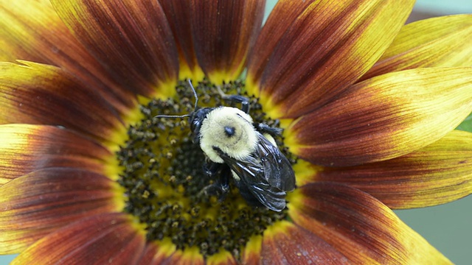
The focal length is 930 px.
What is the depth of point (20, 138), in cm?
12.5
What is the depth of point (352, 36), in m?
0.123
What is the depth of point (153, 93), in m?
0.141
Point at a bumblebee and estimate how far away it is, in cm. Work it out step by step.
Pixel: (242, 154)
Opposite edges: (190, 82), (285, 206)
Apparent size = √((285 − 190)² + (206 − 82)²) = 156 px
Real size ≈ 2.0 cm
Depth = focal length × real size / apparent size = 930 × 2.0 / 156 = 11.9 cm
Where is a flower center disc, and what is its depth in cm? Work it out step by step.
Pixel: (184, 178)
Opposite edges: (152, 100), (236, 258)
Apparent size = √((236 − 152)² + (258 − 100)²) = 179 px
Real size ≈ 2.6 cm
Depth = focal length × real size / apparent size = 930 × 2.6 / 179 = 13.5 cm
